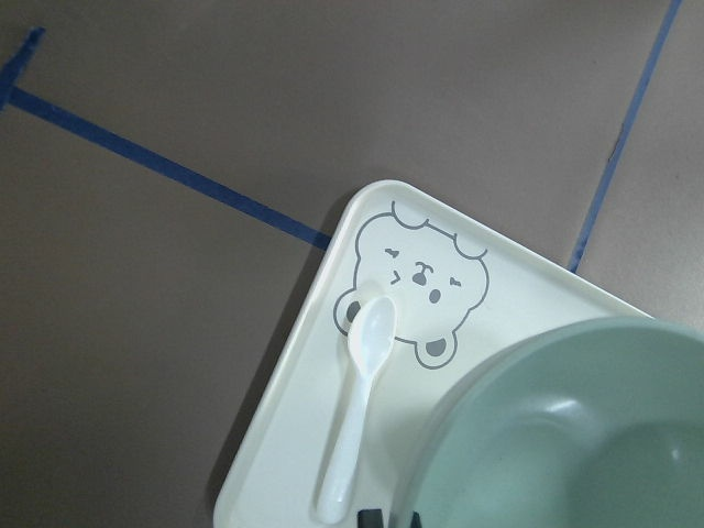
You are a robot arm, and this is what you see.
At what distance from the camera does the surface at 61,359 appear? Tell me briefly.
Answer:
The estimated depth of the surface at 61,359 from the camera is 29.3 cm.
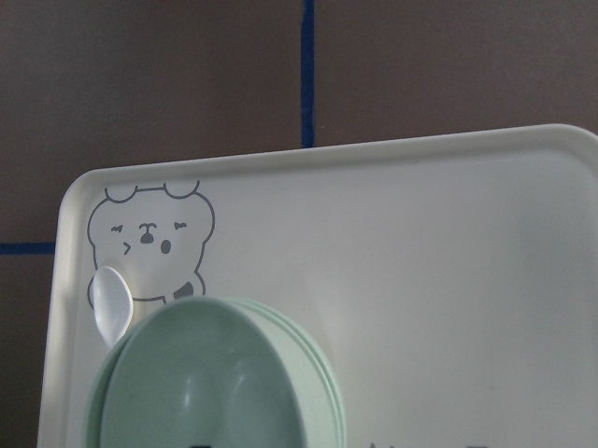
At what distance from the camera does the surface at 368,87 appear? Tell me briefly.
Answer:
The estimated depth of the surface at 368,87 from the camera is 29.4 cm.
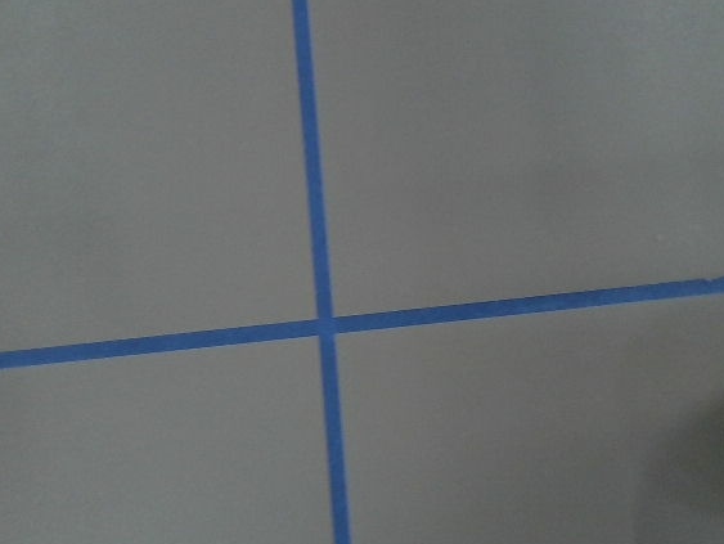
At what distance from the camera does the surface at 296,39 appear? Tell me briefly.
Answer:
The estimated depth of the surface at 296,39 from the camera is 37.1 cm.
